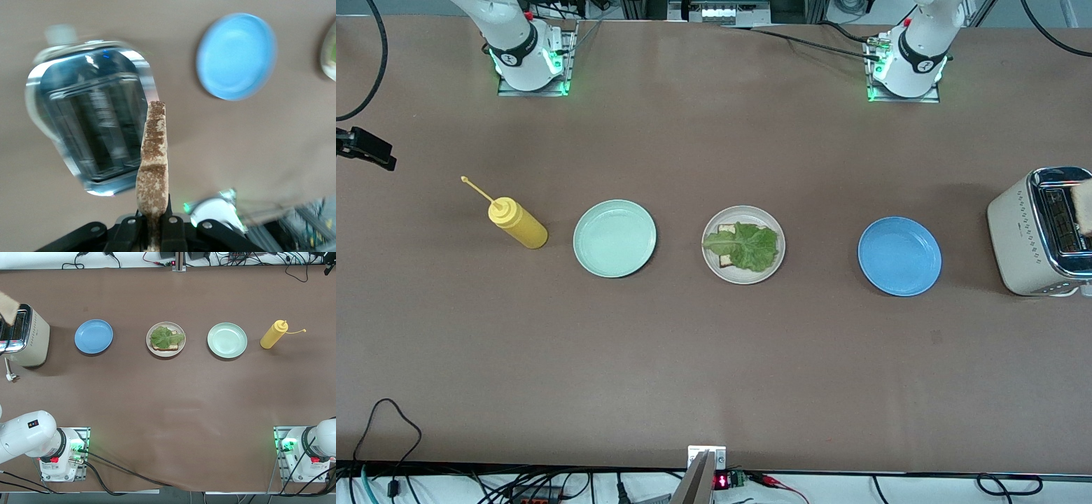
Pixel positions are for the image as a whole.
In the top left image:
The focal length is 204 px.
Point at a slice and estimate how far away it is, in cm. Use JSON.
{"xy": [153, 158], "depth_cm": 13.0}
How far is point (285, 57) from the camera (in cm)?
54.9
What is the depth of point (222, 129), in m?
0.593
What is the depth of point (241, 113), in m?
0.587
